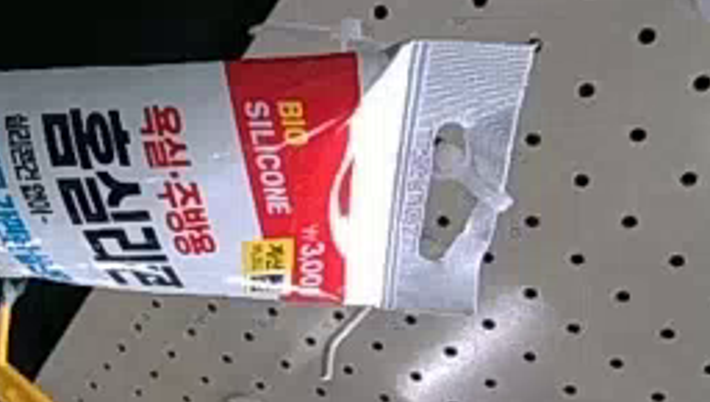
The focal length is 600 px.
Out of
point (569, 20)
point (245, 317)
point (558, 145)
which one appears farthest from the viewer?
point (245, 317)

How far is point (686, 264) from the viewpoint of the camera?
28.6 centimetres

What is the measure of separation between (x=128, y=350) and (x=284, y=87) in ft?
1.227

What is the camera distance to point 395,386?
359 mm

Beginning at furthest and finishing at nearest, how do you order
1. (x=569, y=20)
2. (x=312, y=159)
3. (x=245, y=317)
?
(x=245, y=317), (x=569, y=20), (x=312, y=159)

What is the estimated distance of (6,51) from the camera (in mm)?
331

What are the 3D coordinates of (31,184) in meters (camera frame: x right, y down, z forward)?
(-0.047, -0.002, 0.083)

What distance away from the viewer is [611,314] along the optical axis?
306 millimetres

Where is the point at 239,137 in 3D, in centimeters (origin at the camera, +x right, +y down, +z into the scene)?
(-1.6, -0.9, 8.0)

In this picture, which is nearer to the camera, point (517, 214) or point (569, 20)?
point (569, 20)

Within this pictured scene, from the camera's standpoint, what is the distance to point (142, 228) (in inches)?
3.30

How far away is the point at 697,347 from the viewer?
0.997 ft

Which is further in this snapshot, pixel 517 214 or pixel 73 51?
pixel 73 51

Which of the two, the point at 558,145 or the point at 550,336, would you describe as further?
the point at 550,336

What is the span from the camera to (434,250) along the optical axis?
309 millimetres

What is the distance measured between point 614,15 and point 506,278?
130 mm

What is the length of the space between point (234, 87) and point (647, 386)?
0.310 m

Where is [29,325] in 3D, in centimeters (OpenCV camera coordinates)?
(-25.2, 9.7, 43.5)

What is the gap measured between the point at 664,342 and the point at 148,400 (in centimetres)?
33.1

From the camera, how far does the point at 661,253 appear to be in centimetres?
28.6

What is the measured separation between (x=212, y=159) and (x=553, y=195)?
0.759 ft

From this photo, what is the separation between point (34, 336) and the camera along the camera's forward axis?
0.438 m

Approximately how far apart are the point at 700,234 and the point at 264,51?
211 mm
